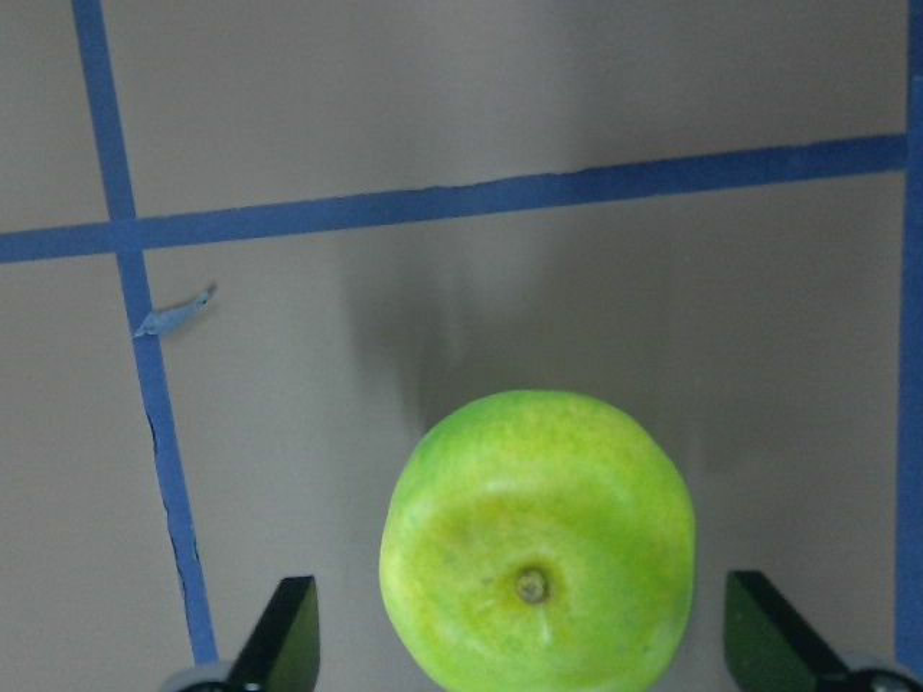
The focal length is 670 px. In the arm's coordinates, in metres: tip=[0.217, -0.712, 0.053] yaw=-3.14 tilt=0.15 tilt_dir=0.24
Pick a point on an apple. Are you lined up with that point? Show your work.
Apple: pixel (537, 565)
Spot straight below the gripper: (517, 588)
Gap right in the image ≈ 0.005 m
Gap up in the image ≈ 0.009 m
Image right, in the arm's axes = (cos(yaw), sin(yaw)) = (cos(-3.14), sin(-3.14)) = (-1.000, -0.002)
Image up, in the arm's axes = (-sin(yaw), cos(yaw)) = (0.002, -1.000)
Move = gap right · image right + gap up · image up = 0.005 · (-1.000, -0.002) + 0.009 · (0.002, -1.000) = (-0.005, -0.009) m
Goal = tip + move = (0.217, -0.712) + (-0.005, -0.009) = (0.212, -0.721) m
Length of the move = √((-0.005)² + (-0.009)²) = 0.010 m
Lined up (within 0.02 m)? 0.010 < 0.02, so yes
